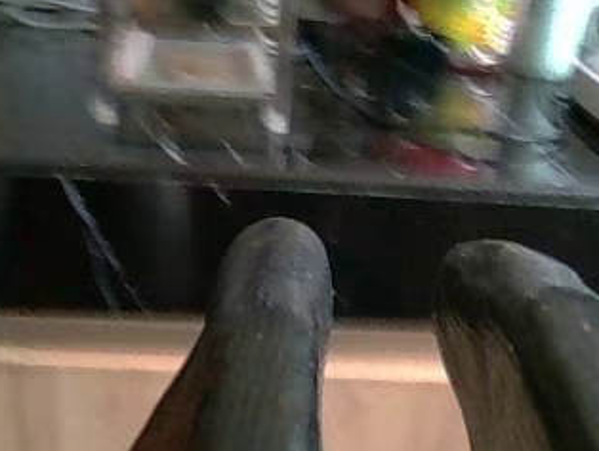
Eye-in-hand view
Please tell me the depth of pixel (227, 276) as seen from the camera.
approximately 0.083 m
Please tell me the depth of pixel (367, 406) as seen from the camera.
approximately 0.423 m
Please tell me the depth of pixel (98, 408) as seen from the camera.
approximately 0.419 m
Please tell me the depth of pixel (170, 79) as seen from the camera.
approximately 0.453 m
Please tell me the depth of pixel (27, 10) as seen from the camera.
approximately 0.823 m
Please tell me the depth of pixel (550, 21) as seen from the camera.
approximately 0.707 m
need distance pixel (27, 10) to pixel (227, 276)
approximately 0.827 m
